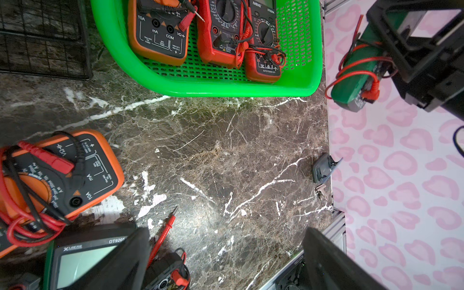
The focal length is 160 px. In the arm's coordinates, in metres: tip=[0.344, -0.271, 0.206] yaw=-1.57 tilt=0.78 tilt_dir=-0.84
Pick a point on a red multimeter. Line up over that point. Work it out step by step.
Red multimeter: pixel (221, 13)
Where the gripper would land: (152, 182)
Error right in the picture ≈ 0.081 m
Error up in the picture ≈ 0.239 m
Picture right, in the arm's axes = (cos(yaw), sin(yaw)) = (cos(-1.57), sin(-1.57)) = (0.001, -1.000)
Picture up, in the arm's axes = (-sin(yaw), cos(yaw)) = (1.000, 0.001)
Move = error right · picture right + error up · picture up = 0.081 · (0.001, -1.000) + 0.239 · (1.000, 0.001) = (0.239, -0.081) m
New position = tip + move = (0.344, -0.271) + (0.239, -0.081) = (0.583, -0.352) m
Distance to move = √(0.239² + (-0.081)²) = 0.252 m
Lined up before moving (within 0.02 m)? 0.252 ≥ 0.02, so no
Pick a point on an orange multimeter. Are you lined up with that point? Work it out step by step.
Orange multimeter: pixel (158, 39)
Where the gripper would land: (152, 182)
Error right in the picture ≈ -0.003 m
Error up in the picture ≈ 0.183 m
Picture right, in the arm's axes = (cos(yaw), sin(yaw)) = (cos(-1.57), sin(-1.57)) = (0.001, -1.000)
Picture up, in the arm's axes = (-sin(yaw), cos(yaw)) = (1.000, 0.001)
Move = error right · picture right + error up · picture up = -0.003 · (0.001, -1.000) + 0.183 · (1.000, 0.001) = (0.183, 0.003) m
New position = tip + move = (0.344, -0.271) + (0.183, 0.003) = (0.527, -0.268) m
Distance to move = √(0.183² + 0.003²) = 0.183 m
Lined up (within 0.02 m)? 0.183 ≥ 0.02, so no
